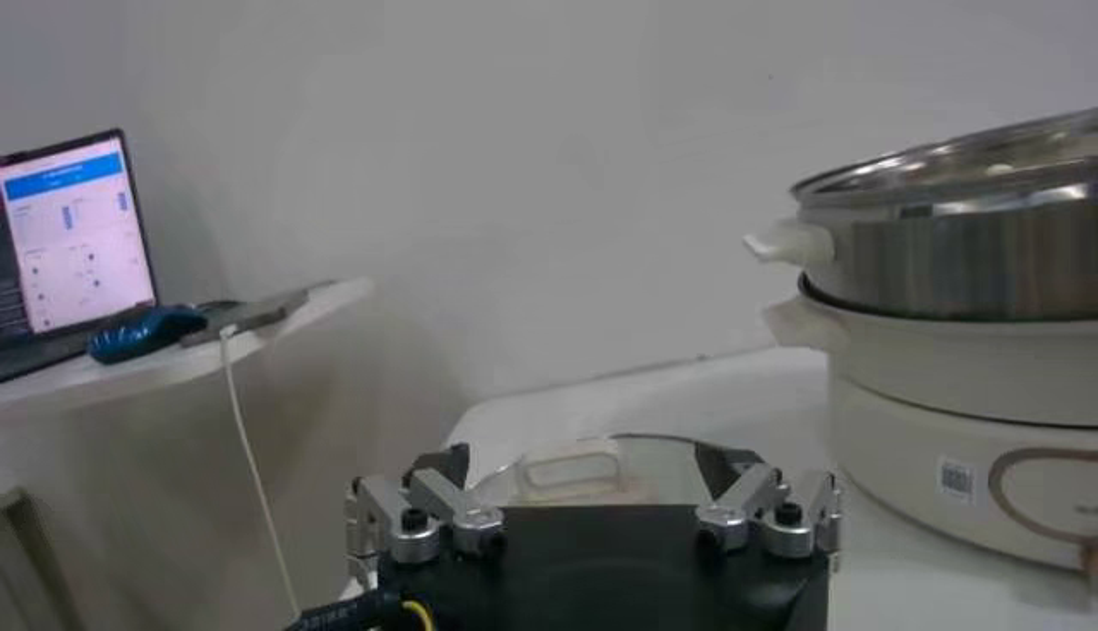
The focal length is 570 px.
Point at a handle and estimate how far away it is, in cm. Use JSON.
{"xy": [798, 244], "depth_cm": 35.7}
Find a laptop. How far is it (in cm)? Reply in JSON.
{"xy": [74, 252], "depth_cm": 73.7}
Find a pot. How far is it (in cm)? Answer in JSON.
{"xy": [944, 230], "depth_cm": 27.5}
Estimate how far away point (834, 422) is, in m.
0.412
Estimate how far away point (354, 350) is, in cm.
82.7
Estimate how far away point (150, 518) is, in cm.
98.6
